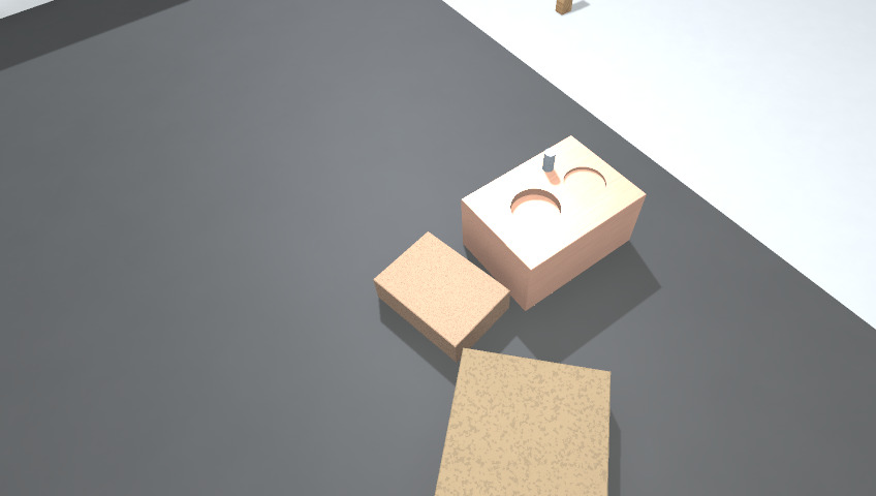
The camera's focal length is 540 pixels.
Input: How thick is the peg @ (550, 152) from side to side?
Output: Roughly 11 mm
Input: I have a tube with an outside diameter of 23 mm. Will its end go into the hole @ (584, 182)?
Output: Yes
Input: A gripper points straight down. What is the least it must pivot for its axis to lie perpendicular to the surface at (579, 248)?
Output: Roughly 90°
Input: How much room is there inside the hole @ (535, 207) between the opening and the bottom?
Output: Roughly 9 mm
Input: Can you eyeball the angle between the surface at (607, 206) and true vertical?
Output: Roughly 90°
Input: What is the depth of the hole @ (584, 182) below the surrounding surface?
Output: Roughly 3 mm
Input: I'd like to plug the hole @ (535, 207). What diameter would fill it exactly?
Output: Roughly 47 mm
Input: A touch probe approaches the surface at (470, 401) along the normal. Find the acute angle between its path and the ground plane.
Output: Roughly 90°
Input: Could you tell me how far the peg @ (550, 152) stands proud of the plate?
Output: Roughly 22 mm
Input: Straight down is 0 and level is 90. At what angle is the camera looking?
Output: Roughly 36°
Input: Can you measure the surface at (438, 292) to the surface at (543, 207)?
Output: Roughly 129 mm
